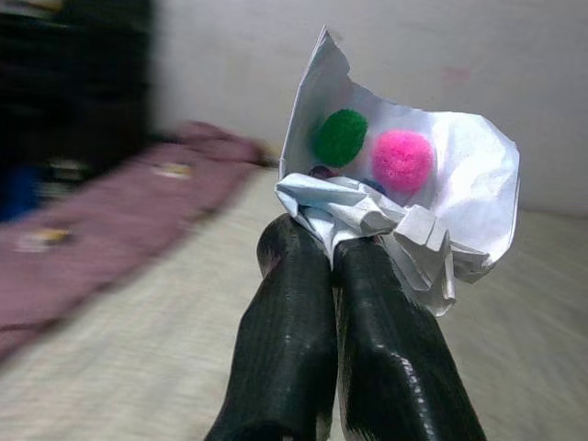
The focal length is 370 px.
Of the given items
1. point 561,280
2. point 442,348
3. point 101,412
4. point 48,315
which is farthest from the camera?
point 561,280

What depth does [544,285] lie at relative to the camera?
821 millimetres

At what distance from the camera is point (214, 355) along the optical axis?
1.963 ft

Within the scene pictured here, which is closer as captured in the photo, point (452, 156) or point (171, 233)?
point (452, 156)

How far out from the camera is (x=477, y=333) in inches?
26.51

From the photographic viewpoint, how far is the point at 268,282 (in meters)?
0.069

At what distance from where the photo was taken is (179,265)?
0.817 meters

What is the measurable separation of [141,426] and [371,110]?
52.4 cm

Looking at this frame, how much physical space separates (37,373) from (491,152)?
67.4 cm

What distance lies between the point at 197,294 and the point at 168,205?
1.181 feet

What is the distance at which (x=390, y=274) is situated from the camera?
7.2 cm

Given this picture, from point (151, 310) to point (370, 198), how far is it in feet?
2.242

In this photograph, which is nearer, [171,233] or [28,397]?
[28,397]

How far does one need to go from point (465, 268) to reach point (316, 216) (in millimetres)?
50

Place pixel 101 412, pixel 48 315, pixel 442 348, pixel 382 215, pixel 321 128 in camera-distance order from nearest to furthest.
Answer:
pixel 442 348 → pixel 382 215 → pixel 321 128 → pixel 101 412 → pixel 48 315

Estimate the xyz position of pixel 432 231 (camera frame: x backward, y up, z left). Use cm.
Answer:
(-9.6, -0.4, -3.6)

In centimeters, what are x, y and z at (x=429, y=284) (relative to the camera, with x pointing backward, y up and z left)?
(-9.7, -1.8, -3.5)

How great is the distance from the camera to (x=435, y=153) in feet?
0.457

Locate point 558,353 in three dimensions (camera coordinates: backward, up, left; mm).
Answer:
(-642, -237, -455)

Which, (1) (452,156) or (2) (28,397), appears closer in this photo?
(1) (452,156)

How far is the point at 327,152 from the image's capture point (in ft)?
0.420

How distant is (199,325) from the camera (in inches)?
25.82

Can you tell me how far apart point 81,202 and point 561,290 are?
119.2 cm
